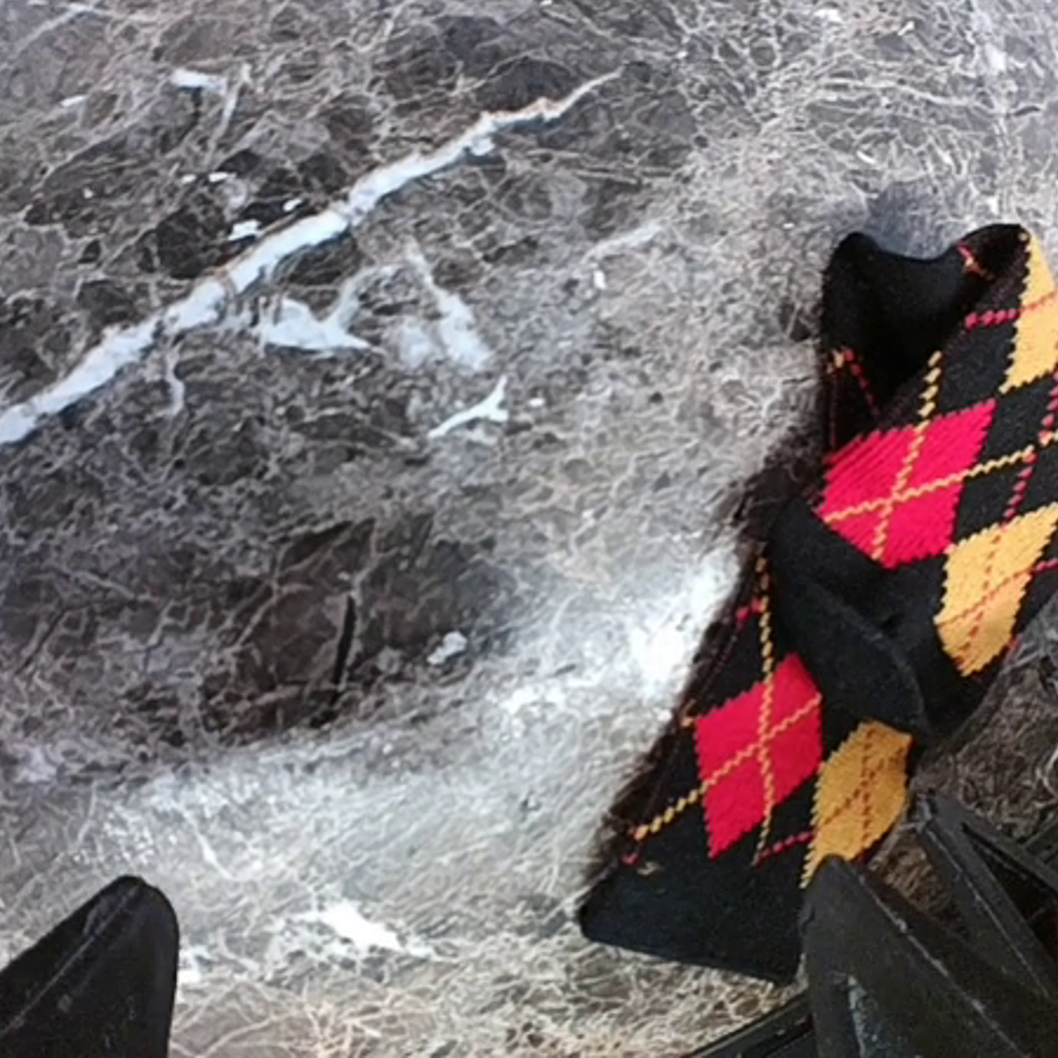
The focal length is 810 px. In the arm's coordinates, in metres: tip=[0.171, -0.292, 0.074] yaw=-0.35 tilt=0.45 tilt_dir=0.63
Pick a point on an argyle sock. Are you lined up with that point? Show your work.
Argyle sock: at (967, 491)
Spot straight below the gripper: (397, 745)
Gap right in the image ≈ 0.122 m
Gap up in the image ≈ 0.049 m
Image right, in the arm's axes = (cos(yaw), sin(yaw)) = (cos(-0.35), sin(-0.35)) = (0.939, -0.343)
Image up, in the arm's axes = (-sin(yaw), cos(yaw)) = (0.343, 0.939)
Move = gap right × image right + gap up × image up = 0.122 × (0.939, -0.343) + 0.049 × (0.343, 0.939) = (0.131, 0.004) m
Target = tip + move = (0.171, -0.292) + (0.131, 0.004) = (0.302, -0.288) m
Distance to move = √(0.131² + 0.004²) = 0.131 m
Lined up (within 0.02 m)? 0.131 ≥ 0.02, so no
